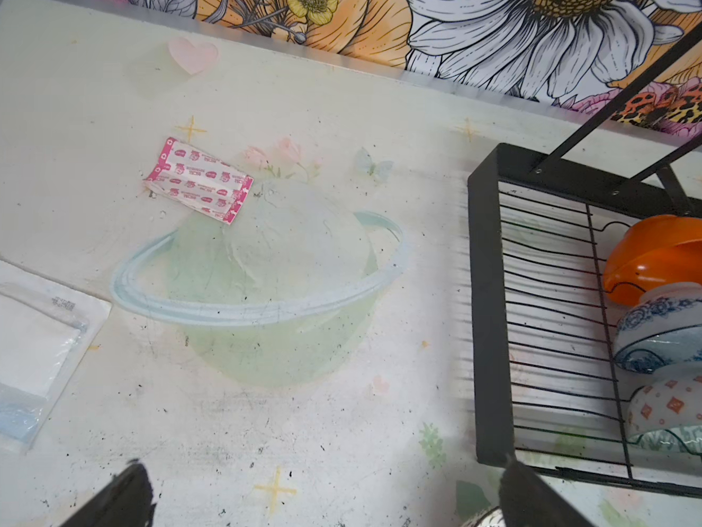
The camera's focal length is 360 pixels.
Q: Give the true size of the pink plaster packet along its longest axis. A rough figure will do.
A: Taking its longest dimension, the pink plaster packet measures about 88 millimeters.
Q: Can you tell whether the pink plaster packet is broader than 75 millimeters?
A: No.
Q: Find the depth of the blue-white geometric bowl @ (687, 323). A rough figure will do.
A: The distance between the lens and the blue-white geometric bowl @ (687, 323) is 298 millimeters.
